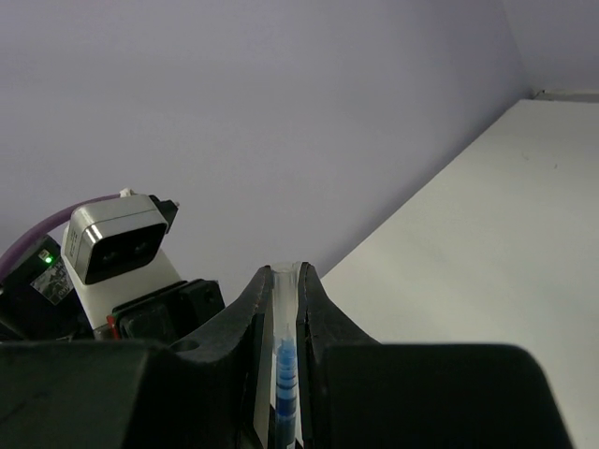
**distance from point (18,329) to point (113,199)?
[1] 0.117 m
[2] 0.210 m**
1

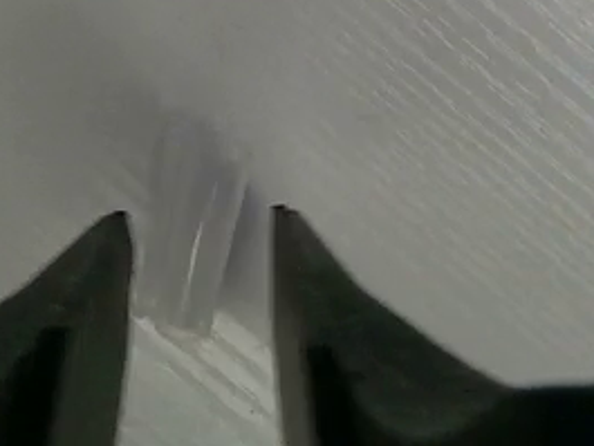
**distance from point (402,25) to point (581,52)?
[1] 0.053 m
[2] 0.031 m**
2

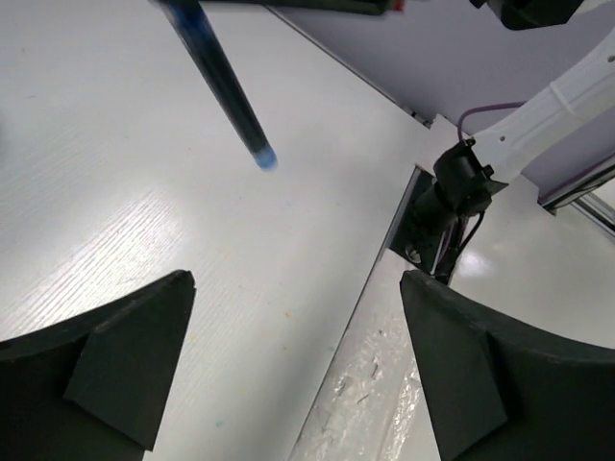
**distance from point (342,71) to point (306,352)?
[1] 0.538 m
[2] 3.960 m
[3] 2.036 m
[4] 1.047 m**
1

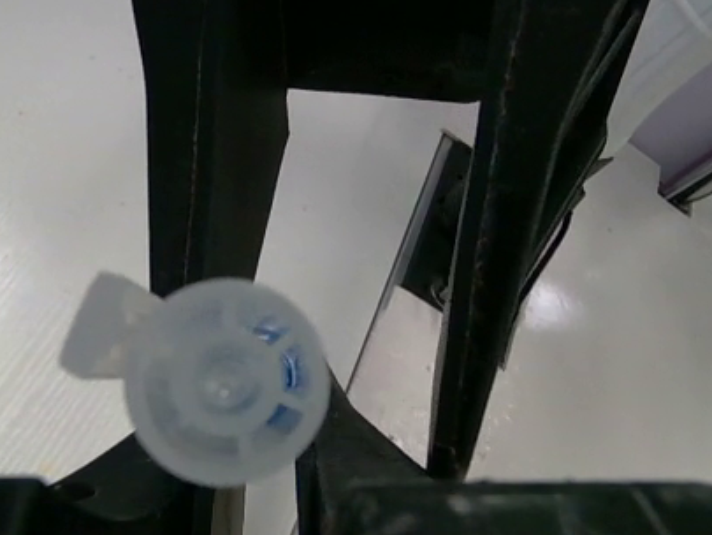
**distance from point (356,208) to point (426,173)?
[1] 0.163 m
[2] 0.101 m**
2

